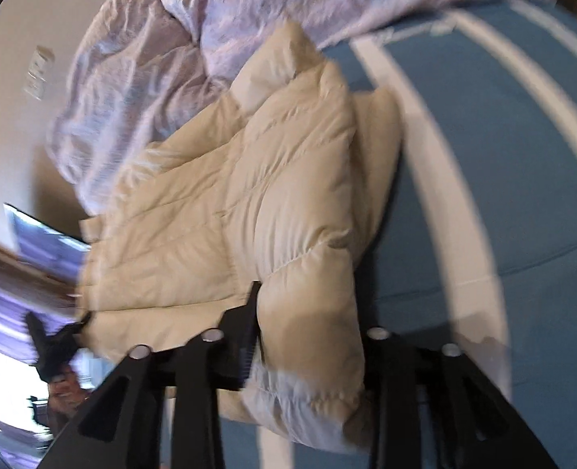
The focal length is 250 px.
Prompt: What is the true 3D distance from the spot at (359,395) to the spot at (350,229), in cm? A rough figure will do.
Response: Approximately 7 cm.

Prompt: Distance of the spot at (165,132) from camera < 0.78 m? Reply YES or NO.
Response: YES.

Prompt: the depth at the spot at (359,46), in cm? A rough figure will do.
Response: About 22 cm.

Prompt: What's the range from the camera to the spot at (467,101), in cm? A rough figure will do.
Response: It's about 12 cm away.

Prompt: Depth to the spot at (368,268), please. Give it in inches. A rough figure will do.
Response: Somewhere near 5 in.

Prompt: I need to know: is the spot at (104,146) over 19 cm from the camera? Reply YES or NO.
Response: YES.

